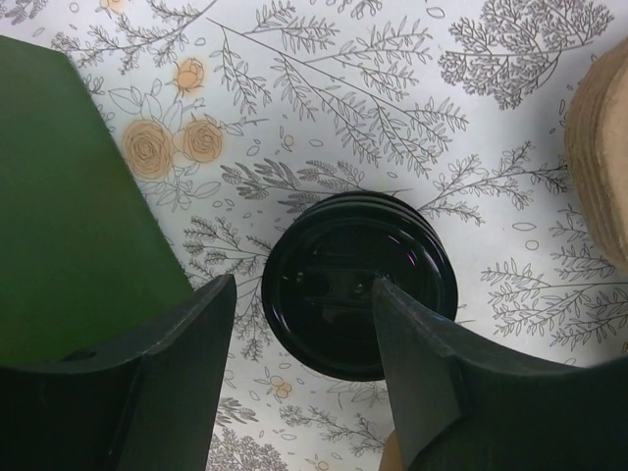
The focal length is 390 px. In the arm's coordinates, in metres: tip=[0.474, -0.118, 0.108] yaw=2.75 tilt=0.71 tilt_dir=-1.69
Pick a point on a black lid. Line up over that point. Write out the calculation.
Black lid: pixel (358, 237)
Where the gripper would land: (321, 262)
Gap right in the picture ≈ 0.018 m
Gap up in the picture ≈ 0.013 m
Picture right, in the arm's axes = (cos(yaw), sin(yaw)) = (cos(2.75), sin(2.75)) = (-0.924, 0.382)
Picture up, in the arm's axes = (-sin(yaw), cos(yaw)) = (-0.382, -0.924)
Move = gap right × picture right + gap up × picture up = 0.018 × (-0.924, 0.382) + 0.013 × (-0.382, -0.924) = (-0.022, -0.005) m
Target = tip + move = (0.474, -0.118) + (-0.022, -0.005) = (0.452, -0.123) m
Length of the move = √((-0.022)² + (-0.005)²) = 0.023 m
Already lined up (within 0.02 m)? 0.023 ≥ 0.02, so no
